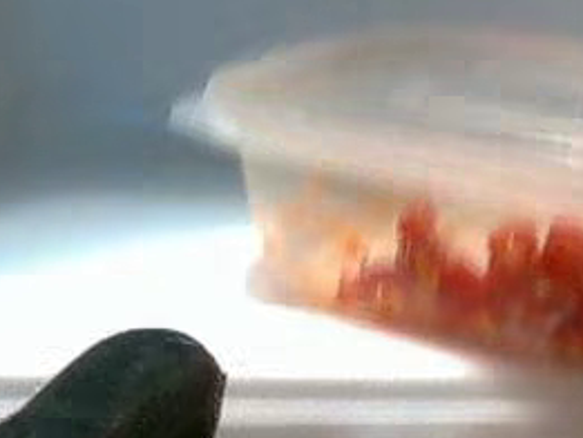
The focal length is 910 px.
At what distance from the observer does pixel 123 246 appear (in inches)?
11.23

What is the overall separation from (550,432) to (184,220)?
0.474 ft

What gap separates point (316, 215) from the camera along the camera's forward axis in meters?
0.225

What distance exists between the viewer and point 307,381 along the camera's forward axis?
212mm

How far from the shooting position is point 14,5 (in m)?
0.375

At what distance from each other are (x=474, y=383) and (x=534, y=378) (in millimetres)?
14

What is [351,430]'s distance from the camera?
21.1cm

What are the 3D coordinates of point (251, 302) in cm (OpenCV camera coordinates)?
(-1.0, 2.3, 24.6)

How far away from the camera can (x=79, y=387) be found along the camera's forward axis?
8.0 centimetres

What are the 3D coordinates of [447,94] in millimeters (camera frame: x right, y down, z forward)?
(42, -32, 237)

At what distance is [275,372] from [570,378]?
0.229 feet

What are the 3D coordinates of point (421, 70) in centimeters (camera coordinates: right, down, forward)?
(3.8, -4.2, 25.7)

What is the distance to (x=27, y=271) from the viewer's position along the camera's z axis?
27.0cm

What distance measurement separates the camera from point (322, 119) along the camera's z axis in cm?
22.0

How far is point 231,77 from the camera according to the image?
23.6 centimetres
